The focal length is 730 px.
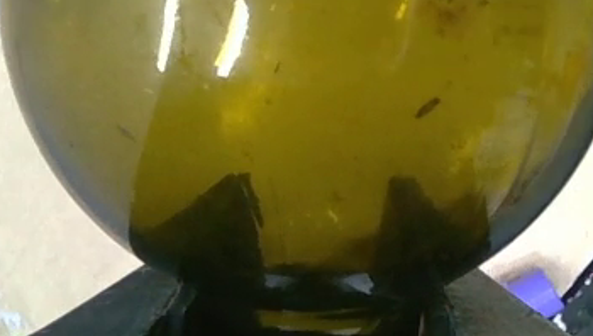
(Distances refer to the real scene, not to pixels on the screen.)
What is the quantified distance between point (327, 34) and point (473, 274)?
0.050 metres

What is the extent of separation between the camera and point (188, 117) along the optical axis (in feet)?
0.231

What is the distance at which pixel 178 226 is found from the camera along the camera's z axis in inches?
3.16

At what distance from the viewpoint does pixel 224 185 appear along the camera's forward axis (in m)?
0.074

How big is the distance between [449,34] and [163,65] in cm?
2.7

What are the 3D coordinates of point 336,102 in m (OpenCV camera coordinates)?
(0.004, -0.006, 0.068)

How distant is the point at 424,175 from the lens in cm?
7.3

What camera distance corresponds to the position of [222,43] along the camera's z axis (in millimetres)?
66

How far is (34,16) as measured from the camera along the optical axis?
72 mm

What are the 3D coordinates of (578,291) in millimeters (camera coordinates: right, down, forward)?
(160, 69, 410)

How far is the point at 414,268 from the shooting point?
0.271 feet

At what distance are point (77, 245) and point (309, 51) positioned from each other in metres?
0.425

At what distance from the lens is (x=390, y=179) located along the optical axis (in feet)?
0.239

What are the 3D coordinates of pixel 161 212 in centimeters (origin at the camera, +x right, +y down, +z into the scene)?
(-1.4, 0.5, 8.0)

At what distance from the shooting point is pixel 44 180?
45.8 cm

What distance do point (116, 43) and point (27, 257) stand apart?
436 millimetres

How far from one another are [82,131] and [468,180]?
1.58 inches
